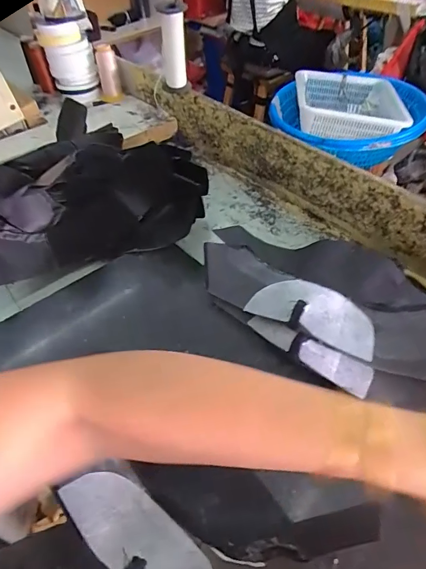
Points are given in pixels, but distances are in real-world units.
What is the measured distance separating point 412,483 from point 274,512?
6.60 inches

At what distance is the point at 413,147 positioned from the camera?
73.71 inches

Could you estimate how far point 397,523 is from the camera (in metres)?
0.32

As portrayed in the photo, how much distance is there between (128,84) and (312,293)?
2.529 feet

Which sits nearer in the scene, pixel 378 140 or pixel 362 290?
pixel 362 290

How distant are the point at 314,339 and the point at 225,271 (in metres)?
0.15

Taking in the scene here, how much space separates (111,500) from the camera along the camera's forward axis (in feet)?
1.12

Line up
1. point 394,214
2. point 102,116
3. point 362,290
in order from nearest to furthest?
point 362,290
point 394,214
point 102,116

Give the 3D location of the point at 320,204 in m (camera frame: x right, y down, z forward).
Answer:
(0.181, -0.135, 0.653)

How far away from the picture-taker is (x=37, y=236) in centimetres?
57.6

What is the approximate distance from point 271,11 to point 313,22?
938 millimetres

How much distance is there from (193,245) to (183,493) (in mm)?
395

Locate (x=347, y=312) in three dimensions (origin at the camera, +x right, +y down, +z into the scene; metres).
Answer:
(0.147, 0.030, 0.425)

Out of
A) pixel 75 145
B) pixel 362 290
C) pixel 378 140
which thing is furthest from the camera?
pixel 378 140

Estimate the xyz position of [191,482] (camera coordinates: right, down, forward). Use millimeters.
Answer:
(-20, 180, 353)

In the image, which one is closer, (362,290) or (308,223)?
(362,290)

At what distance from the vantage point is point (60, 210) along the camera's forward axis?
60.8 cm

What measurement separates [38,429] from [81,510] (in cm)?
14.2

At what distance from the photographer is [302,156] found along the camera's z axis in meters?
0.64

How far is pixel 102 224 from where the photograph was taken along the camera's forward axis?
0.64 metres

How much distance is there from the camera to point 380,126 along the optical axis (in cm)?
121.5

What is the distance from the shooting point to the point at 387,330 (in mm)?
404

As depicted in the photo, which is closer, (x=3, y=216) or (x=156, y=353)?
(x=156, y=353)
